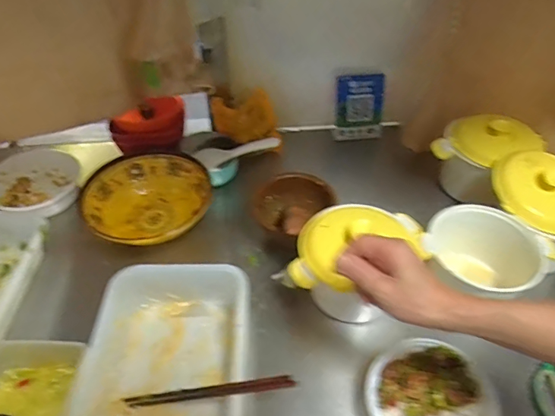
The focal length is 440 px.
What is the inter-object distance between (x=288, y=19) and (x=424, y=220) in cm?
60.8

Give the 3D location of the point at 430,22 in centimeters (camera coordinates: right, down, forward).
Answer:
(31.6, -38.1, 90.1)

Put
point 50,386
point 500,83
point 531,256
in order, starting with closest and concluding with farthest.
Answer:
point 50,386 < point 531,256 < point 500,83

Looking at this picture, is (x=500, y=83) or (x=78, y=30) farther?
(x=500, y=83)

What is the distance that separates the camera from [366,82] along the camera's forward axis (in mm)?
1000

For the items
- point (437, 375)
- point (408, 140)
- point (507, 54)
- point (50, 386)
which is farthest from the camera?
point (408, 140)

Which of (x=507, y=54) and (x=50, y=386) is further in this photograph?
(x=507, y=54)

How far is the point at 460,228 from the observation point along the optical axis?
0.753m

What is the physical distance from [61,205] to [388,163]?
70.5 cm

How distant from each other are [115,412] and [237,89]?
65.7 cm

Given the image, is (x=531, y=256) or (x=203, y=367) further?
(x=531, y=256)

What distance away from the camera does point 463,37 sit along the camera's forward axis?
2.855 feet

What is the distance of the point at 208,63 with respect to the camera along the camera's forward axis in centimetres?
93.0

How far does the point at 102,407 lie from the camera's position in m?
0.603

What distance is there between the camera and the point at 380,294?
0.437 m

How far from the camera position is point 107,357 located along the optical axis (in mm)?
617

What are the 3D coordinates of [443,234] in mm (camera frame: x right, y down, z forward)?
(297, 48, 774)

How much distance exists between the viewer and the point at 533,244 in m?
0.702

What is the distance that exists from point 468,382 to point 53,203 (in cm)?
79.1

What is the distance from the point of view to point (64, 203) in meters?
0.896

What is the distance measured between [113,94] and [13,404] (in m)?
0.536

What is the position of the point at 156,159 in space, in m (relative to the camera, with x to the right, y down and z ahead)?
(-0.234, -0.094, 0.888)

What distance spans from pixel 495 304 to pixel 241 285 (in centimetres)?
38.4
